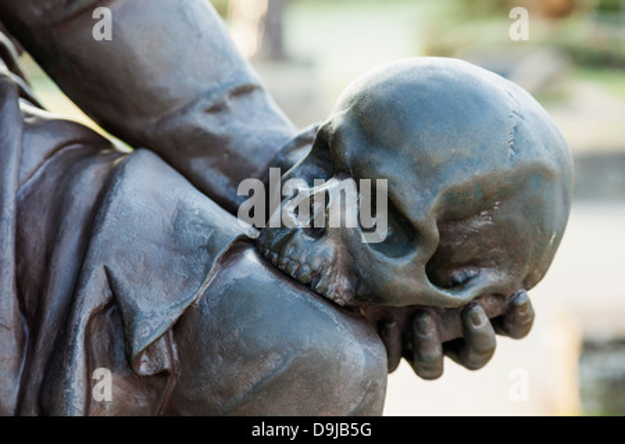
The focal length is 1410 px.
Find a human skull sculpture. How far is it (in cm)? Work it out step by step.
Position in the image: (434, 189)
Endpoints: (267, 255), (561, 136)
Apparent size = sqrt((561 - 267)**2 + (255 - 136)**2) = 317 px
Real size ~ 19.5 cm
Distance from the camera = focal length * real size / apparent size = 1410 * 19.5 / 317 = 86.7 cm
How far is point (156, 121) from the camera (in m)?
0.95
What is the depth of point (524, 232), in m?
0.87
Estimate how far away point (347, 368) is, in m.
0.85
